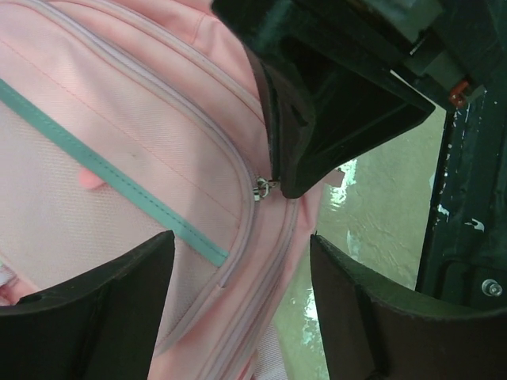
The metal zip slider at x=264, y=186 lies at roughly 174 mm from the camera.
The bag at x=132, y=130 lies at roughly 179 mm from the camera.
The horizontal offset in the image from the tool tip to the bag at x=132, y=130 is 65 mm to the left.
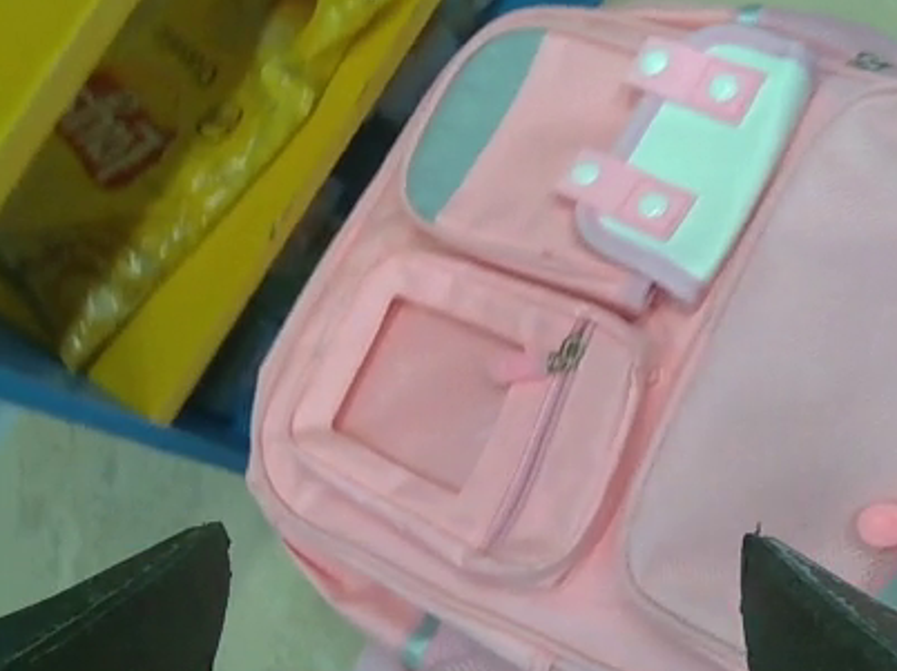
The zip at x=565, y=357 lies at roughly 344 mm from the camera.
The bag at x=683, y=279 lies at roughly 333 mm from the camera.
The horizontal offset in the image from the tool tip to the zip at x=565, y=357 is 24 mm to the right.
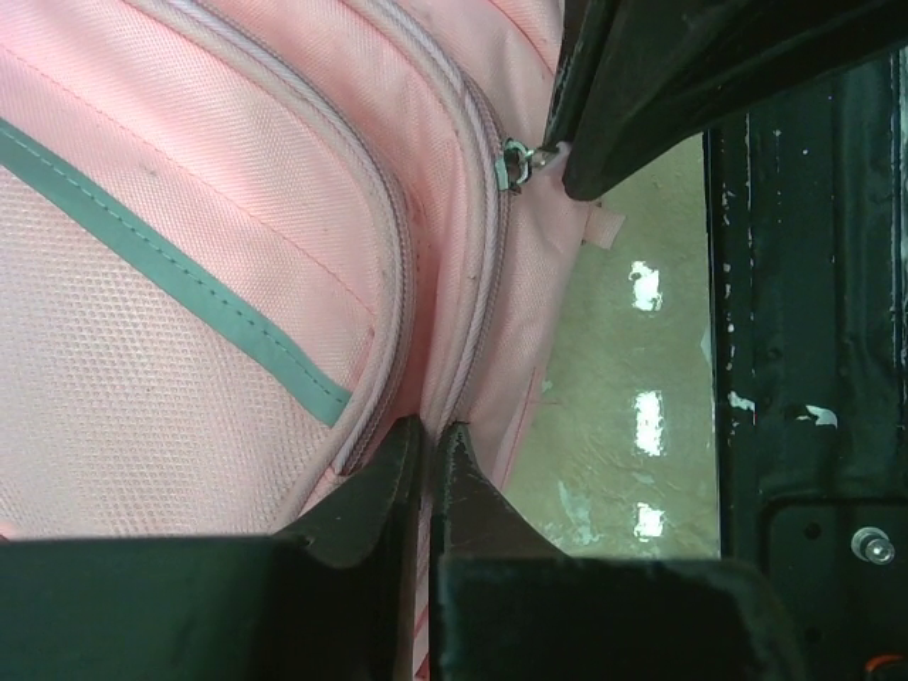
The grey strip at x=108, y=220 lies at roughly 132 mm from the camera.
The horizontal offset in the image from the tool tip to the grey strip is 77 mm to the left.
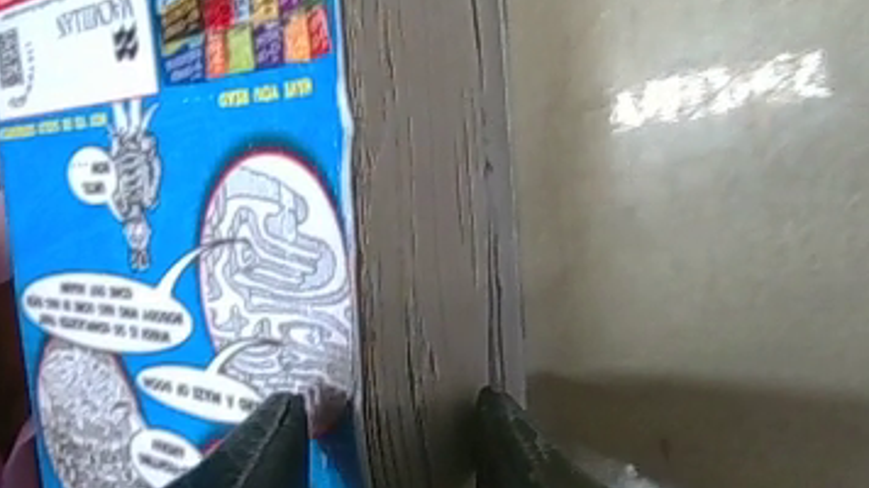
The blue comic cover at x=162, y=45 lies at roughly 159 mm from the camera.
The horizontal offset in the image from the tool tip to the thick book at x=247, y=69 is 21 mm to the left.
